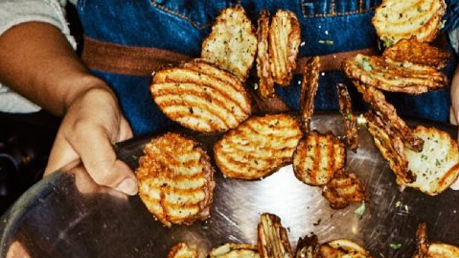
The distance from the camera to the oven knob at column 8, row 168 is 141.2 centimeters.
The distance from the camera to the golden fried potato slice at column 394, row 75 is 95.4 centimeters.
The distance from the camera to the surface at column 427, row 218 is 103.3 centimeters.
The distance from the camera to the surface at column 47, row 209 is 97.9 centimeters.
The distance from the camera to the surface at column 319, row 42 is 110.3 centimeters.
